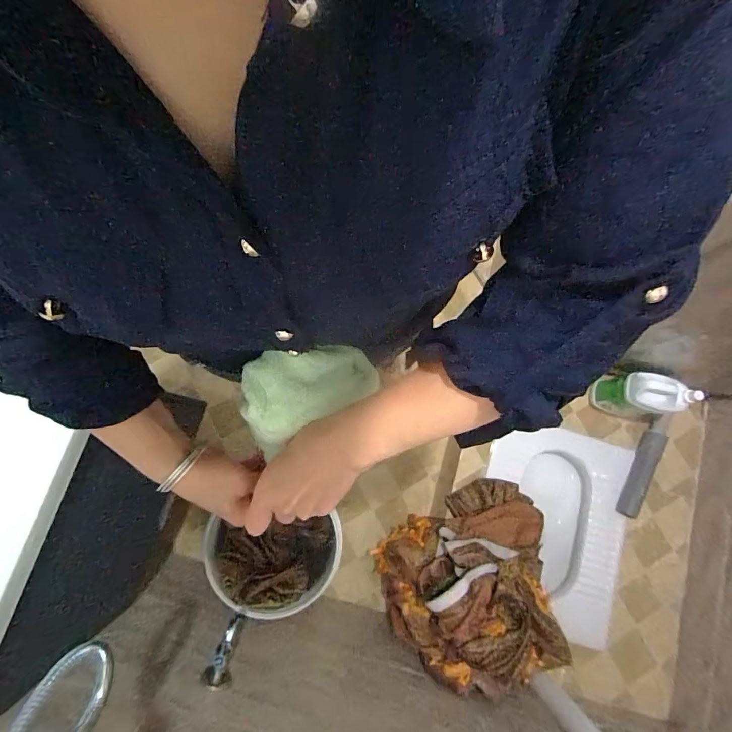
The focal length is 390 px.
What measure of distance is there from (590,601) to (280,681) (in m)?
0.818

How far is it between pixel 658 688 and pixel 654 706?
44mm

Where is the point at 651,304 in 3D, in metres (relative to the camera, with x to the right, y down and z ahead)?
(0.138, -0.030, 0.190)

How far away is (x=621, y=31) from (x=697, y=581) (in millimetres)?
1344

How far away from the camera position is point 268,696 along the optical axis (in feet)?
2.310

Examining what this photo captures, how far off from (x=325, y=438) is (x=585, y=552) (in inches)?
43.50

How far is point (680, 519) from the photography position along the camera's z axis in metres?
1.088

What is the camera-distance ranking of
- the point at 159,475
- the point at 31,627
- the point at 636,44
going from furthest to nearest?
1. the point at 31,627
2. the point at 159,475
3. the point at 636,44

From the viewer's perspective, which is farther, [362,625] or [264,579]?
[362,625]

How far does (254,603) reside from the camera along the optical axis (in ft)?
2.778

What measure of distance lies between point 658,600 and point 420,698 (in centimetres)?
70.0

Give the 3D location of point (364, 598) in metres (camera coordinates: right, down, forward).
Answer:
(-0.005, 0.674, 1.139)

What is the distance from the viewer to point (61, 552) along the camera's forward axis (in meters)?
0.661

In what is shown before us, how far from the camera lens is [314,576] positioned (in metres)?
0.919

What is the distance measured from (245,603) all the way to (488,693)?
0.554 meters

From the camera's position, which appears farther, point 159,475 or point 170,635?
point 170,635

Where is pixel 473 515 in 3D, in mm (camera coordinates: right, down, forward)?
(281, 392, 1029)

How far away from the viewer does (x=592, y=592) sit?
1055 millimetres

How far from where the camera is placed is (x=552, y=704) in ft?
2.690

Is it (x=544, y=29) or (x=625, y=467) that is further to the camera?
(x=625, y=467)

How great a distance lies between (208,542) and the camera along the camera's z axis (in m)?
0.865

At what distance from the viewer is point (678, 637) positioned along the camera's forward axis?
1.011 meters

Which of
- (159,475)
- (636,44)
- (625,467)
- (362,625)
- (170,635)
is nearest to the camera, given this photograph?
(636,44)
